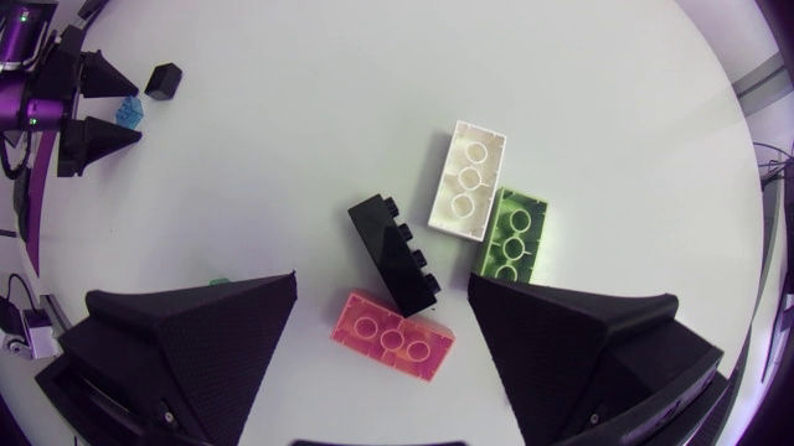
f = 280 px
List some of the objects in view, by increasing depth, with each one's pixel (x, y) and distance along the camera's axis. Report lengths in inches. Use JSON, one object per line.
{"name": "black toy brick", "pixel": [400, 268], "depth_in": 5.4}
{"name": "red toy brick", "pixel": [417, 348], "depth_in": 5.6}
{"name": "green toy brick", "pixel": [510, 247], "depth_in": 5.9}
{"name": "white toy brick", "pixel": [468, 183], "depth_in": 5.9}
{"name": "small black block", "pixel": [164, 81], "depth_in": 7.2}

